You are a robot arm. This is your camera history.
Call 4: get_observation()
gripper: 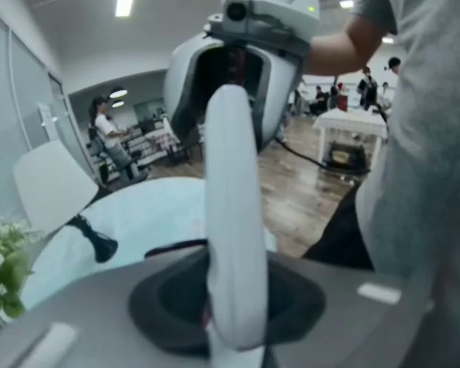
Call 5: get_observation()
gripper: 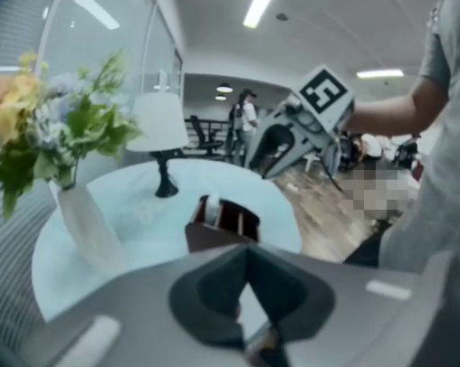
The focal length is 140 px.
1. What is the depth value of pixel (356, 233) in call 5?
It's 126.4 centimeters away.
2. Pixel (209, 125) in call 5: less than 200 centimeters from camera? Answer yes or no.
No
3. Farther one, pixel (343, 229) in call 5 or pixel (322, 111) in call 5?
Pixel (343, 229) in call 5 is more distant.
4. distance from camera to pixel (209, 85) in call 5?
About 369.6 centimeters.
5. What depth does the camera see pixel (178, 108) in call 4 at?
I'd say 8.6 centimeters.
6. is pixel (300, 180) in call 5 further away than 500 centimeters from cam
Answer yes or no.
No
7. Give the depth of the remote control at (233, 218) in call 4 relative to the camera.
The depth is 6.5 centimeters.
